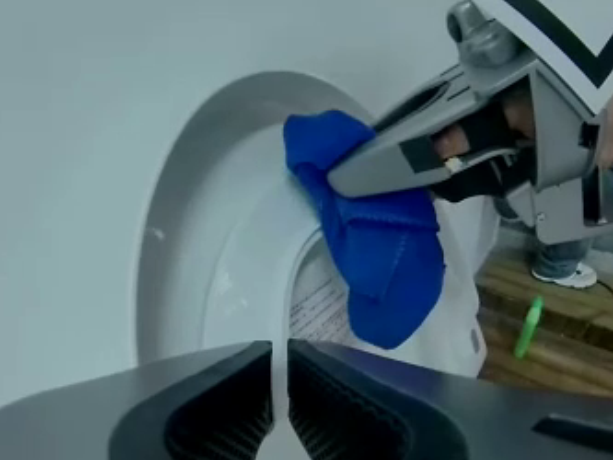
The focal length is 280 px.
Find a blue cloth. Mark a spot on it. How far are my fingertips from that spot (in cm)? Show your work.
Where the fingertips would meet: pixel (305, 328), depth ~ 11.0 cm
Blue cloth: pixel (383, 240), depth ~ 17.3 cm
Forward = object depth - fingertip depth = 17.3 - 11.0 = 6.3 cm
Right of the fingertips ~ 5.5 cm
Down from the fingertips ~ -2.8 cm
Distance = sqrt(forward**2 + right**2 + down**2) = sqrt(6.3**2 + 5.5**2 + (-2.8)**2) = 8.8 cm
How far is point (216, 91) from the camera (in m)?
0.169
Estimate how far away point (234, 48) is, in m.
0.263
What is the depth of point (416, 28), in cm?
45.6
